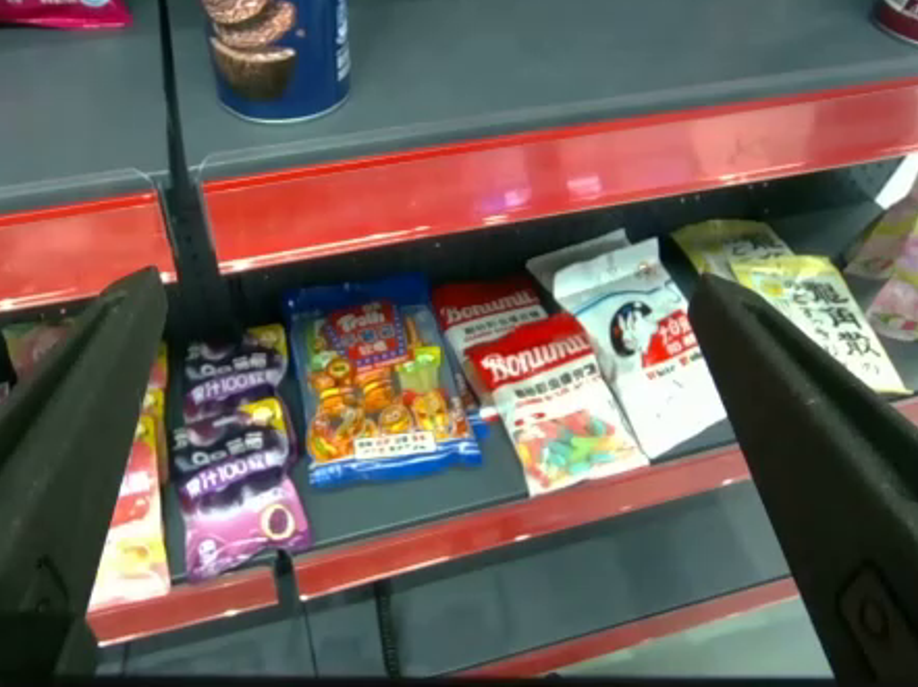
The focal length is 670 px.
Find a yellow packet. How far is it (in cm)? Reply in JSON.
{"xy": [717, 241], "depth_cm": 83.2}
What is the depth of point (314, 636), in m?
0.929
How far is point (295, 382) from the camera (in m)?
0.688
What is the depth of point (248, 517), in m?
0.595
